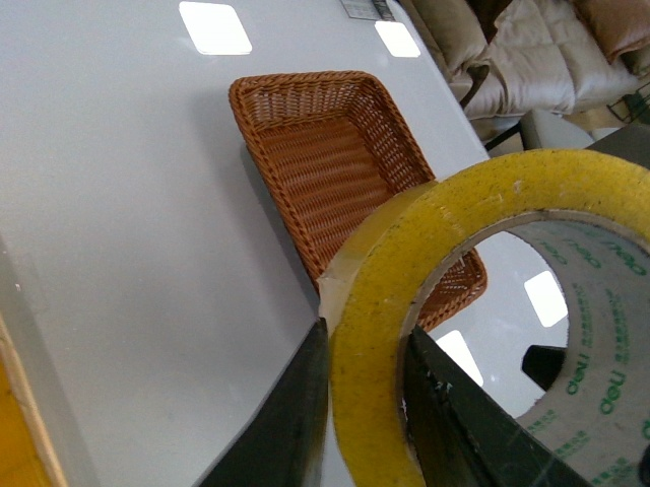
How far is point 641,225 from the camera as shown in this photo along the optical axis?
97 millimetres

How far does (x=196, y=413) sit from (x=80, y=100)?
341 mm

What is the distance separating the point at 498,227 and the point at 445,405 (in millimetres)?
43

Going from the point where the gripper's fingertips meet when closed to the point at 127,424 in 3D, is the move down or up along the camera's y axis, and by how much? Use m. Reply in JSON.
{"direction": "down", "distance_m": 0.122}

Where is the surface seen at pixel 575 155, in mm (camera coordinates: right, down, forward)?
(58, -22, 94)

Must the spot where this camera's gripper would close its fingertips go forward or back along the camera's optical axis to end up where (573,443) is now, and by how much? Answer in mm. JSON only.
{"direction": "forward", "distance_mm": 24}

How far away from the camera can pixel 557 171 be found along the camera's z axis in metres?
0.09

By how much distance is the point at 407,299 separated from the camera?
91 millimetres

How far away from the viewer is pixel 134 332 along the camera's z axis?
0.36 m

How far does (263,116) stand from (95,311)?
293mm

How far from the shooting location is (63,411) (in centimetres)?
30.9

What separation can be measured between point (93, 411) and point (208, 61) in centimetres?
43.6

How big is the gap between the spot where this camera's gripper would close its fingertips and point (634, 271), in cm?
7.9

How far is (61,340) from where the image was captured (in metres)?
0.33

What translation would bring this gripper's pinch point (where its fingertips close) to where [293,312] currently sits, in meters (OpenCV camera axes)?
(-0.043, 0.049, 0.339)

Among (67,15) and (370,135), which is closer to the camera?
(67,15)

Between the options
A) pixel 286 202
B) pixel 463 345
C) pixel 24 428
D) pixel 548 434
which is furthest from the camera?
pixel 463 345

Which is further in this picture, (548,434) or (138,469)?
(138,469)

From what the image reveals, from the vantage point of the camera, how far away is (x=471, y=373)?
528 millimetres

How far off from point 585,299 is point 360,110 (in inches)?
19.89

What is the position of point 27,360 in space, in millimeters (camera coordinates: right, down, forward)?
(-230, 87, 311)

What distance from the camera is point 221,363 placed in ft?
1.26

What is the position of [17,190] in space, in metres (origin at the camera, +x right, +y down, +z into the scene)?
(-0.274, -0.052, 0.358)

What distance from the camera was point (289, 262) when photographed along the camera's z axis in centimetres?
46.6

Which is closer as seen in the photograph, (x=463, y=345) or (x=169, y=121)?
(x=169, y=121)

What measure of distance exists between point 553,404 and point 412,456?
0.247 ft

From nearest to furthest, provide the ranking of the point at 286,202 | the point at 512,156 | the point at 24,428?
the point at 512,156 < the point at 24,428 < the point at 286,202
